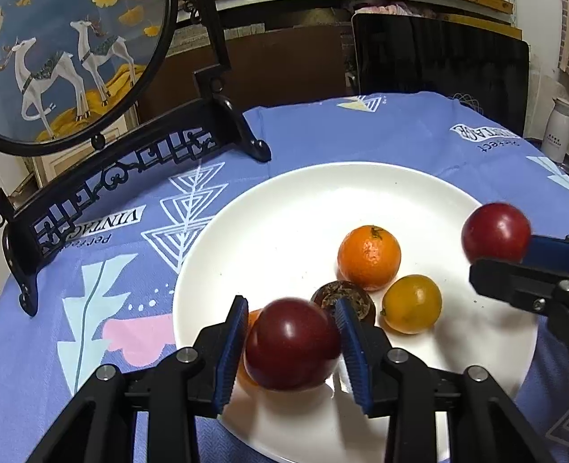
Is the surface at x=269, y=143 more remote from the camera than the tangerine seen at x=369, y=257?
Yes
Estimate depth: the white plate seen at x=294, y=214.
The range from the camera to the white plate seen at x=294, y=214 is 25.0 centimeters.
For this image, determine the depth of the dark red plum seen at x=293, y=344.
In this image, the depth of the dark red plum seen at x=293, y=344 is roughly 8.9 centimeters.
